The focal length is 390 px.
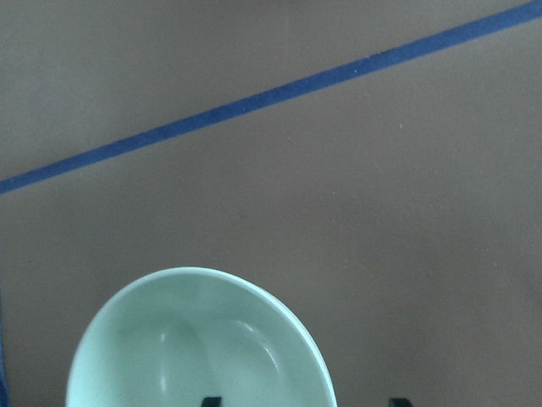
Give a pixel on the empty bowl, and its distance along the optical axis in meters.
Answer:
(194, 339), 0.221 meters

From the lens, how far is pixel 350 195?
0.727ft

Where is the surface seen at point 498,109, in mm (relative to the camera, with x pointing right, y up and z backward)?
(118, 48, -204)

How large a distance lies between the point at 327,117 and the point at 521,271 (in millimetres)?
129

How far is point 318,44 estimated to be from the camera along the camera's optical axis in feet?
0.775

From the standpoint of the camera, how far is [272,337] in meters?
0.212

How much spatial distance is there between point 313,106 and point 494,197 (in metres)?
0.110

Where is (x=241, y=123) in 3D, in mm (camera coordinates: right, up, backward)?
(-19, 49, -246)

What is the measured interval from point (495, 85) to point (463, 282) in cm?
10.5

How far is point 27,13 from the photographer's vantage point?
1.018 ft

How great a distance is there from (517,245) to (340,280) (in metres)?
0.090

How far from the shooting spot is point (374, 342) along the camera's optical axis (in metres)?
0.210

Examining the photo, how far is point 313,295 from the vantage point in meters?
0.221

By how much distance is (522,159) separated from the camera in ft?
0.651

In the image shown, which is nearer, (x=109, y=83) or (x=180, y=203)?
(x=180, y=203)

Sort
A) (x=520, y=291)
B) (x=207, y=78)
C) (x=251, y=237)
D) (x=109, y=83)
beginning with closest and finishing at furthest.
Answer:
1. (x=520, y=291)
2. (x=251, y=237)
3. (x=207, y=78)
4. (x=109, y=83)

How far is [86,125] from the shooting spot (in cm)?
28.1

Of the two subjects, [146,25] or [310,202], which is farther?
[146,25]
